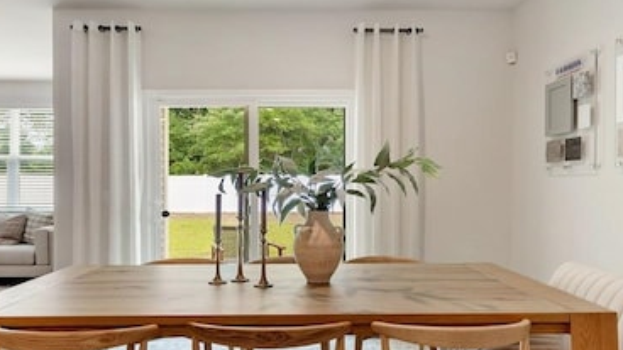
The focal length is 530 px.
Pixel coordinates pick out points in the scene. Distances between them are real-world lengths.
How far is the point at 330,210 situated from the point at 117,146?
255 centimetres

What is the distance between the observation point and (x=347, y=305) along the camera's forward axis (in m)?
1.83

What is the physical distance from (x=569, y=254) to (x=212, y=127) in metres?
2.85

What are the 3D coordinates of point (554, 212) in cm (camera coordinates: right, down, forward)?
(167, 26, 364)

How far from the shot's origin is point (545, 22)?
380cm

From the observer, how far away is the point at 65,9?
421cm

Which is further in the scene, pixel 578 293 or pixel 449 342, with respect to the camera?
pixel 578 293

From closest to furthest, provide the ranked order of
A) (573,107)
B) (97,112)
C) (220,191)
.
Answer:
1. (220,191)
2. (573,107)
3. (97,112)

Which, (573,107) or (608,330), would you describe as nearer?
(608,330)

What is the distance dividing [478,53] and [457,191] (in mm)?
1157

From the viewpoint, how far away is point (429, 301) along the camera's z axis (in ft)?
6.12

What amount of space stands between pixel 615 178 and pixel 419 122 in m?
1.62

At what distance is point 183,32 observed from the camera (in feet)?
14.1

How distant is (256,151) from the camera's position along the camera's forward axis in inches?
174

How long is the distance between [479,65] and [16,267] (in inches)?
211

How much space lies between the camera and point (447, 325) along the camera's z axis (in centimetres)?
173

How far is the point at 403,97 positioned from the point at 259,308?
291 cm

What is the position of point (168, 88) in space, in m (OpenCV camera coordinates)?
(-1.17, -0.70, 4.29)

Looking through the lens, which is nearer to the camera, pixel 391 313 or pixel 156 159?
pixel 391 313

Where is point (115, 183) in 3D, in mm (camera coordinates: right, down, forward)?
(-1557, 69, 4154)

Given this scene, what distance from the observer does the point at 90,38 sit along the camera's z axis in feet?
13.7

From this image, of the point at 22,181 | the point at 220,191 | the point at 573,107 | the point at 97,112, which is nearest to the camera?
the point at 220,191

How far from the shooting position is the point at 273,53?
4315 millimetres
